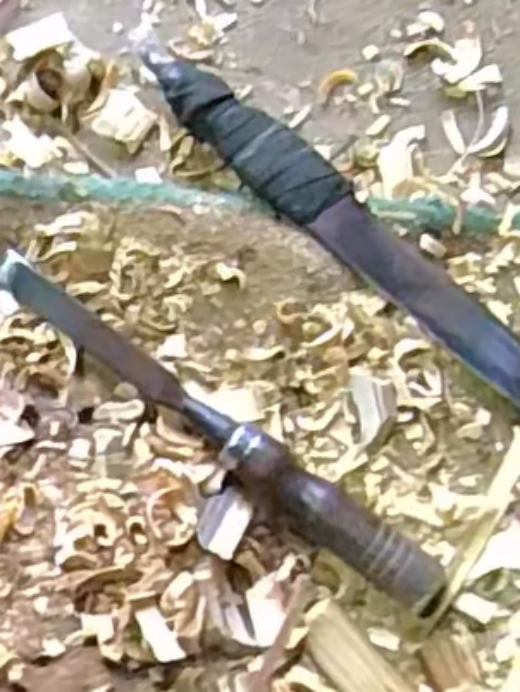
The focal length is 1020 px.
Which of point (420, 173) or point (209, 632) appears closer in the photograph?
point (209, 632)

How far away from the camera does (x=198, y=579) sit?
455 millimetres

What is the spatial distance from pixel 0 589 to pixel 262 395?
0.145 metres

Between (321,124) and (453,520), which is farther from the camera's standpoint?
(321,124)

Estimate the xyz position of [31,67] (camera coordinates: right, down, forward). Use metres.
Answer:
(-0.114, -0.139, 0.496)

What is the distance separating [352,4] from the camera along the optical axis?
529mm

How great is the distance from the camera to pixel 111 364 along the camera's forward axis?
474 mm

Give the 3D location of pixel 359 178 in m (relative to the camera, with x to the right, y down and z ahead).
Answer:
(0.049, -0.084, 0.503)

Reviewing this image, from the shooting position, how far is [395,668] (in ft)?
1.502

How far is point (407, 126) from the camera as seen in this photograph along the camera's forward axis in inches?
20.43

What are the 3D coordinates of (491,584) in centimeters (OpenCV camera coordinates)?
(10.2, 10.5, 46.5)

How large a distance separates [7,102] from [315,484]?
24.1 cm

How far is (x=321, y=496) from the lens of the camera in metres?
0.452

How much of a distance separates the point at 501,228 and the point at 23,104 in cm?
24.7

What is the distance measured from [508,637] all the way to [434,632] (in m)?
0.032

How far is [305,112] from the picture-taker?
51.9 cm

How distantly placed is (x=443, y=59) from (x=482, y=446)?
19.9 cm

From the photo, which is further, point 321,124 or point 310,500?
point 321,124

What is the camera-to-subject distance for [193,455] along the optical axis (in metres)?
0.467

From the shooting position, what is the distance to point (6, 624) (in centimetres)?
45.3

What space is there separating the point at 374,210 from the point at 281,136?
58 millimetres
